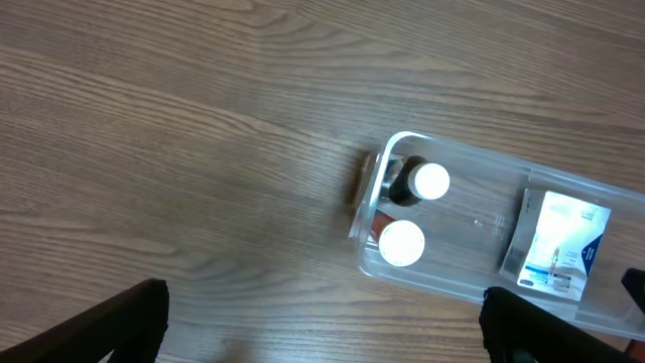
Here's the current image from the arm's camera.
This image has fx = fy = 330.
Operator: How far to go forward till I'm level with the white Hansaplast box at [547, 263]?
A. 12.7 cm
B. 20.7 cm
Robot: B
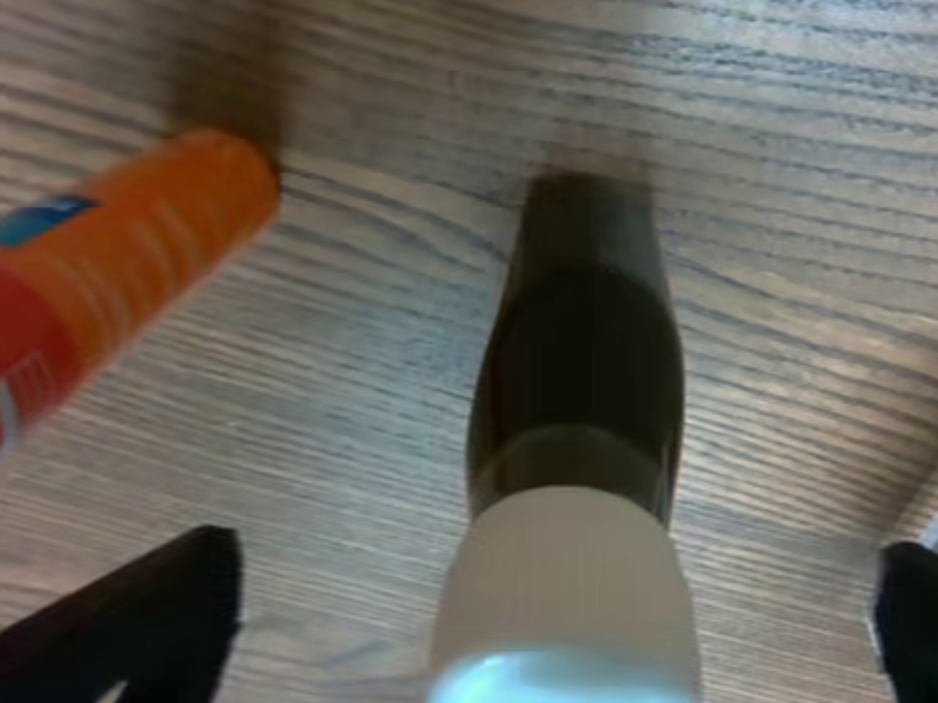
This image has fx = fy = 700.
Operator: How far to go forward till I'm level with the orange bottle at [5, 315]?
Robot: 1.0 cm
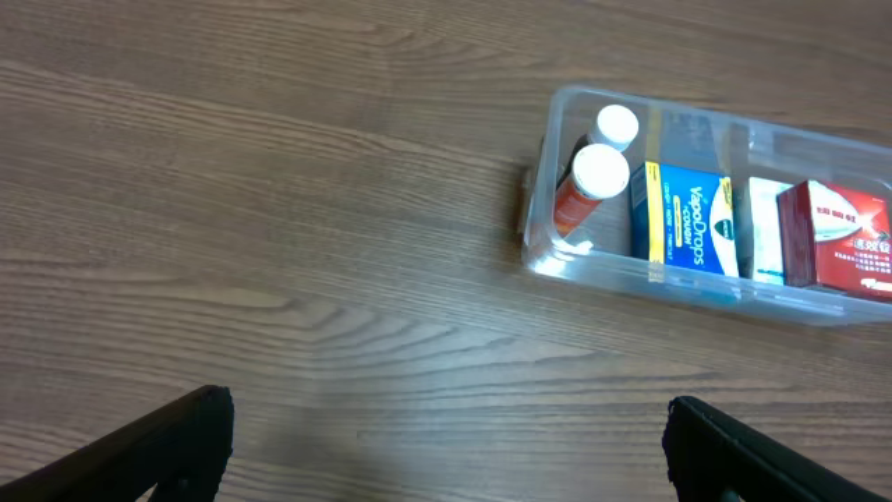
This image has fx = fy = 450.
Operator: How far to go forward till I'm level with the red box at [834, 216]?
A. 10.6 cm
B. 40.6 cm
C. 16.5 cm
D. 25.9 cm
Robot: D
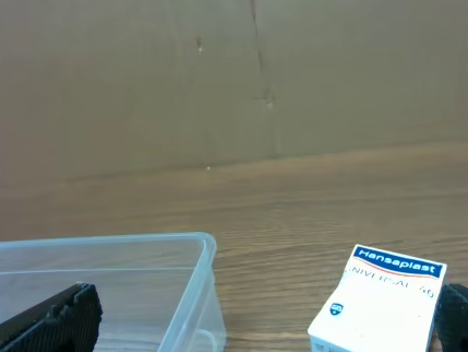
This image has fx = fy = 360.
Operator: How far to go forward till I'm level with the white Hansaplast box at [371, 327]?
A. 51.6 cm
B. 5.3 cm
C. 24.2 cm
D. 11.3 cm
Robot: D
